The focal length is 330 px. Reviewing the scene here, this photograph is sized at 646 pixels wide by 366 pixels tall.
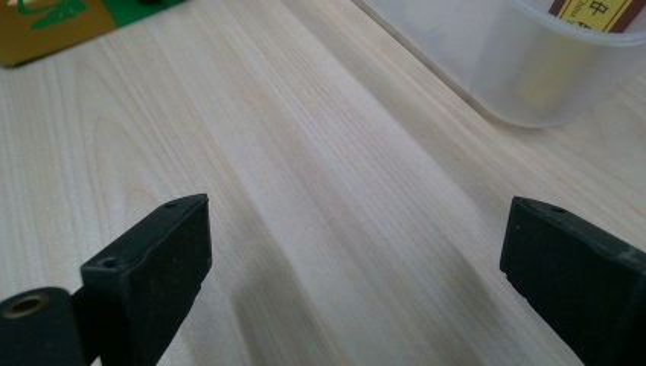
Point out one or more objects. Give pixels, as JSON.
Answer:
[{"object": "clear tub", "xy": [488, 69]}]

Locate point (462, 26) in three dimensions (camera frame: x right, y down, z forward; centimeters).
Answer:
(5.0, -5.6, 11.9)

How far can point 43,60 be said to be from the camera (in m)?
0.166

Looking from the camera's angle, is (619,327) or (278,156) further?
(278,156)

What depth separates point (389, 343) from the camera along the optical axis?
0.101 metres

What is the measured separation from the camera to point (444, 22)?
0.127m

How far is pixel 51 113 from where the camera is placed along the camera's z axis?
5.87 inches

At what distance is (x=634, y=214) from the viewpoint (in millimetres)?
117

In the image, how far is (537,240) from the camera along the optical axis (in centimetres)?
7.6

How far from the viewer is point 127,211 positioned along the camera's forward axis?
0.125m

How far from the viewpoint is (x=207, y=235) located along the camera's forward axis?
0.085 metres

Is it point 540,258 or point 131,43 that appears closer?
point 540,258

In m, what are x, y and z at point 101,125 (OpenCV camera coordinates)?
(-0.097, -0.025, 0.144)

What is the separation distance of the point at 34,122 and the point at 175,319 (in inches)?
5.36

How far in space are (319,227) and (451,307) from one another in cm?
5.0

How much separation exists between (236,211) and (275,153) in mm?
28

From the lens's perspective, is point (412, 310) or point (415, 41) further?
point (415, 41)

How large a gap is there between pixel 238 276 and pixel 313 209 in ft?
0.114
